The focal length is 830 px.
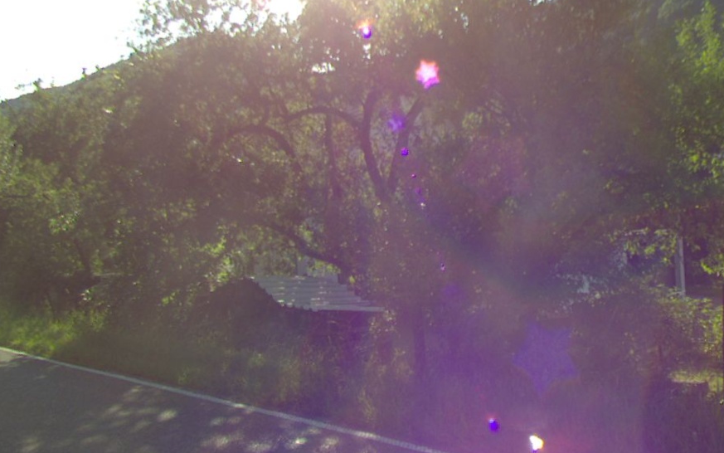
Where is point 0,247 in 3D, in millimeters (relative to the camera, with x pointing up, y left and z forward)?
(-504, 8991, 21480)

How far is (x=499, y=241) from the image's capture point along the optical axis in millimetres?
7994

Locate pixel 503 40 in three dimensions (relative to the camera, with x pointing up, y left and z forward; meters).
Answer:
(1.60, -1.26, 7.24)

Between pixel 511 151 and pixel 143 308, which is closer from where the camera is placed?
pixel 511 151

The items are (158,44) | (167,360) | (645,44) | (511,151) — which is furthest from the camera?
(158,44)

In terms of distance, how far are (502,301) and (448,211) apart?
7.30ft

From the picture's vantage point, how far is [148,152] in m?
12.9

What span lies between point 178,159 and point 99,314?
207 inches

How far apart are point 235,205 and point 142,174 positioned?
146 centimetres

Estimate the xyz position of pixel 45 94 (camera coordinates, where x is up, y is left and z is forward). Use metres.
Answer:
(4.33, 10.66, 28.94)

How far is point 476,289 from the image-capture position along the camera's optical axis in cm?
819

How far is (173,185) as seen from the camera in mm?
12561

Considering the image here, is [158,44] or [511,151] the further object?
[158,44]

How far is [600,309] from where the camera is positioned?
7.73 meters

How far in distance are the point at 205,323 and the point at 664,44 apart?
26.9 feet

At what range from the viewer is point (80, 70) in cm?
1525

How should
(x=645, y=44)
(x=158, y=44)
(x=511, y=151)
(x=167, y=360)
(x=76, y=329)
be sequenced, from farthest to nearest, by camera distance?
(x=158, y=44), (x=76, y=329), (x=167, y=360), (x=511, y=151), (x=645, y=44)

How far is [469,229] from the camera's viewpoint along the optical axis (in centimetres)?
801

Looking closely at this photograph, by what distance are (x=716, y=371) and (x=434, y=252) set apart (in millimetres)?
8168

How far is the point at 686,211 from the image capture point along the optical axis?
23.0 feet

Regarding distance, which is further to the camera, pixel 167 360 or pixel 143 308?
pixel 143 308

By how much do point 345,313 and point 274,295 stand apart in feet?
4.26

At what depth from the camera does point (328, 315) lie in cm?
1132
